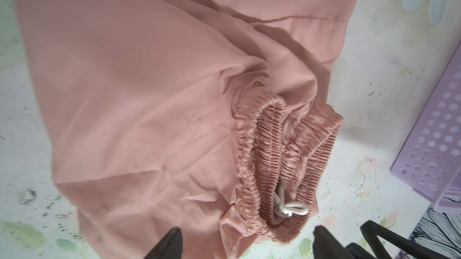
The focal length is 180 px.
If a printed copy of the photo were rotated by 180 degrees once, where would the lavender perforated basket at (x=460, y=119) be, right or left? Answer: Left.
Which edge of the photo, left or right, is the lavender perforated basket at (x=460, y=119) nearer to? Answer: Right.
